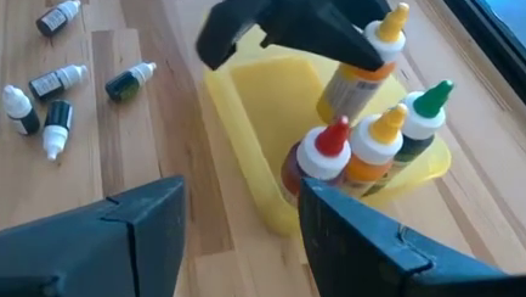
- If you ran np.fliplr on the photo, which side would the orange bottle at (377, 135) appear on, left or right?
= left
- I want a half-size crop that excludes the orange bottle at (377, 135). Which half do I discard, right or left?
= right
- Which way should the gripper move sideways to bump into the small red bottle at (320, 155), right or left, from the camera's view?
= right
